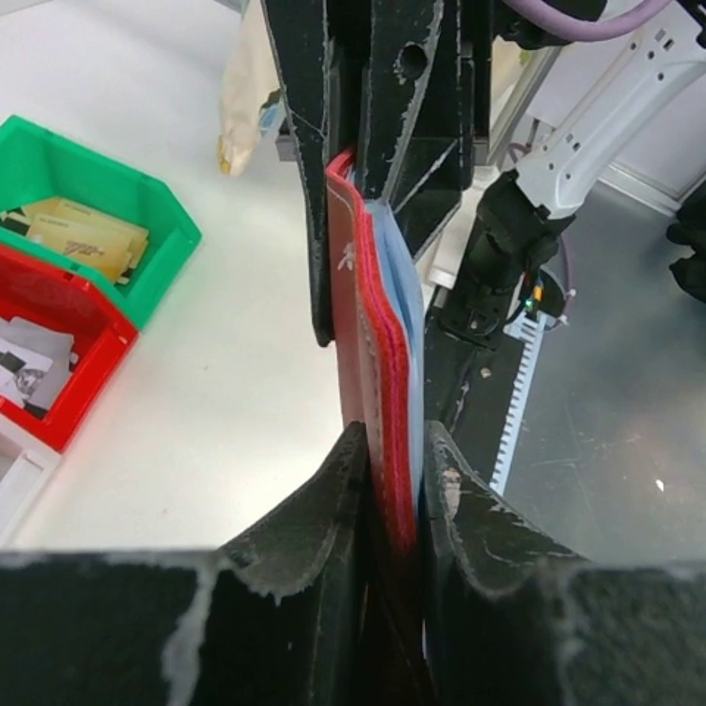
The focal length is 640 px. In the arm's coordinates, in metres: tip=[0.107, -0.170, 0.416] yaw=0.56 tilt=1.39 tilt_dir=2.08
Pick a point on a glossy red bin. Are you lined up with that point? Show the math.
Glossy red bin: at (87, 389)
Spot straight below the gripper: (246, 623)
Error right in the image: about -0.145 m
Error up in the image: about 0.164 m
Image right, in the arm's axes = (cos(yaw), sin(yaw)) = (cos(0.56), sin(0.56)) = (0.847, 0.531)
Image up, in the arm's axes = (-sin(yaw), cos(yaw)) = (-0.531, 0.847)
Move = error right * image right + error up * image up = -0.145 * (0.847, 0.531) + 0.164 * (-0.531, 0.847) = (-0.210, 0.062) m
New position = tip + move = (0.107, -0.170) + (-0.210, 0.062) = (-0.103, -0.108) m
Distance to move = sqrt((-0.210)^2 + 0.062^2) = 0.219 m
Lined up (within 0.02 m)? 0.219 >= 0.02, so no
